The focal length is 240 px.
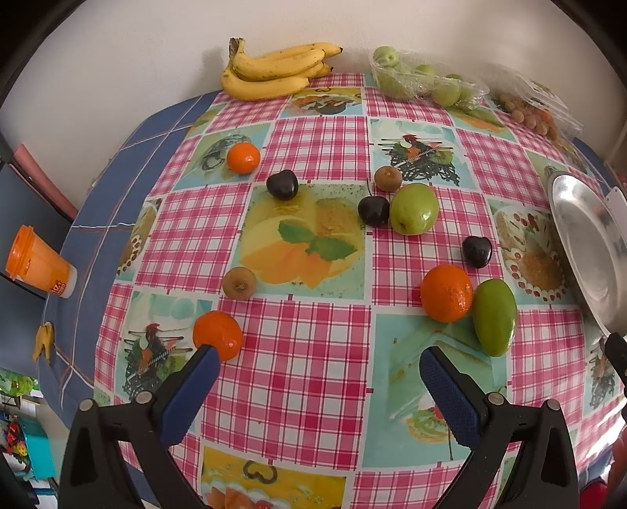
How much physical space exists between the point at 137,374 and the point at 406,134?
40.6cm

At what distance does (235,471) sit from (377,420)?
119 millimetres

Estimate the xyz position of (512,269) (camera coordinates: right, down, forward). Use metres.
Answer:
(0.183, -0.006, 0.172)

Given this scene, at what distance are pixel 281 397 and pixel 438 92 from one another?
0.429 m

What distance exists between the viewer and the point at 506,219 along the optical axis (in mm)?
192

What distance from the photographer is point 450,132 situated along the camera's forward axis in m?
0.247

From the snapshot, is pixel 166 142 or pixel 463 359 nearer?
pixel 463 359

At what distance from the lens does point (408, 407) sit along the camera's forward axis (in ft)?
0.474

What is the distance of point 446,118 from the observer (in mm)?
258

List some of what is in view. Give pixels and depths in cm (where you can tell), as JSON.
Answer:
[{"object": "orange cup", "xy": [36, 267]}, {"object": "green mango", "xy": [493, 316], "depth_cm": 13.4}, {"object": "dark plum", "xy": [372, 210], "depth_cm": 19.1}, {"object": "green apple", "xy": [414, 208], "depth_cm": 16.9}]

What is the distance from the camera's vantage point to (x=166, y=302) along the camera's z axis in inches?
7.88

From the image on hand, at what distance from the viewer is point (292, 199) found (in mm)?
227

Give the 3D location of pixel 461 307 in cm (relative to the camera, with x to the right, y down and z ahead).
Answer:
(9.6, 2.1, 13.9)

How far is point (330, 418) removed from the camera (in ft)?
0.487

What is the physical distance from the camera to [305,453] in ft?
0.456

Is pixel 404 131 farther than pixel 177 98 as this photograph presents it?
No

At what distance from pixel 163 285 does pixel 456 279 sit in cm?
25.8
